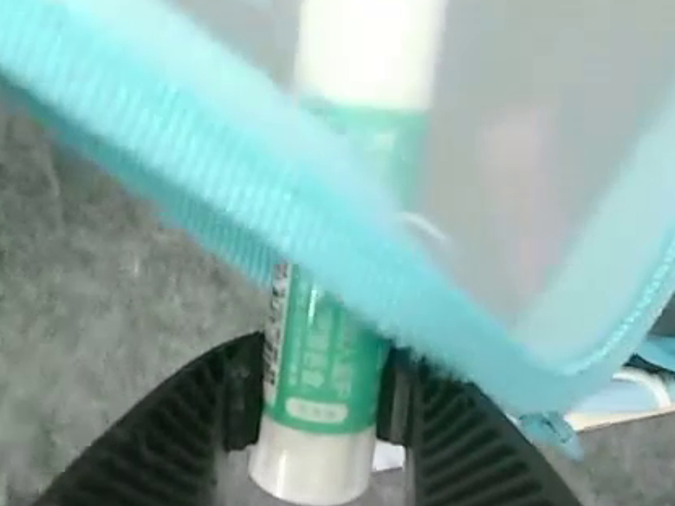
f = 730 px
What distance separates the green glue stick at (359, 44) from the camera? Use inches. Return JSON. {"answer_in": 3.7}
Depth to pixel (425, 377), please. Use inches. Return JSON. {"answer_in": 4.6}
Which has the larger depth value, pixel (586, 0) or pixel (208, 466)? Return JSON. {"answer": "pixel (586, 0)"}
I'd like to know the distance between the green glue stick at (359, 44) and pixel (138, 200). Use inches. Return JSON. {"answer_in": 5.4}
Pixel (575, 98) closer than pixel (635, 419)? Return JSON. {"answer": true}
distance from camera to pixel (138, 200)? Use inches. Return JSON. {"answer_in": 8.5}
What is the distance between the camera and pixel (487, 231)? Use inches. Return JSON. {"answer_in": 8.4}
